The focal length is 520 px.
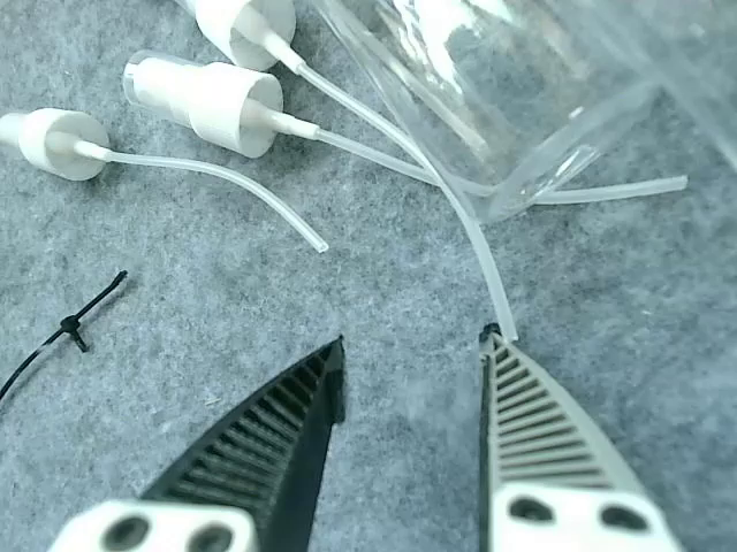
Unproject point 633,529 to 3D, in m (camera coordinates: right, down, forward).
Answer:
(0.036, 0.034, 0.070)

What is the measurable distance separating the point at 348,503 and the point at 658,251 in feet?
0.34

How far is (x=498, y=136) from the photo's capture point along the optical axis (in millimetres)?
124

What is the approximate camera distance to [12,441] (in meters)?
0.21

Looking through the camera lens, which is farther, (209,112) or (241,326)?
(241,326)

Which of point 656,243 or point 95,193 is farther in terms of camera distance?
point 95,193

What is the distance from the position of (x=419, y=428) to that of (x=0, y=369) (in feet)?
0.59

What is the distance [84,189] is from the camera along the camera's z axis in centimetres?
18.4

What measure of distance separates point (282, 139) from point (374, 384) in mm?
74

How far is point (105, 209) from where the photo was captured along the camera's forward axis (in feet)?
0.59

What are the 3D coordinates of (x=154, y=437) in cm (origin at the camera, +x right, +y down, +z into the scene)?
(-7.2, 5.5, 17.6)

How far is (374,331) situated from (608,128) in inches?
2.90

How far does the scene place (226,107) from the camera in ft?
0.43

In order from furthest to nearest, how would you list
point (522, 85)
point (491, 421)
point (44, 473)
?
point (44, 473), point (522, 85), point (491, 421)

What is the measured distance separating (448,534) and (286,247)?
0.289 ft

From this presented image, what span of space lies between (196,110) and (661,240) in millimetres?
116

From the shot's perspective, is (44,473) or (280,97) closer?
(280,97)

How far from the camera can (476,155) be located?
0.13 meters

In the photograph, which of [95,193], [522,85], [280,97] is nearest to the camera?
[522,85]

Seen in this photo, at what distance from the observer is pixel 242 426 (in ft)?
0.32

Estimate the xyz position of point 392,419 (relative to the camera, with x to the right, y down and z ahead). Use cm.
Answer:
(0.6, 3.9, 13.9)

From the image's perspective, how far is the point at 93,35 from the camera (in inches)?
7.02

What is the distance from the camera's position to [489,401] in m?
0.10
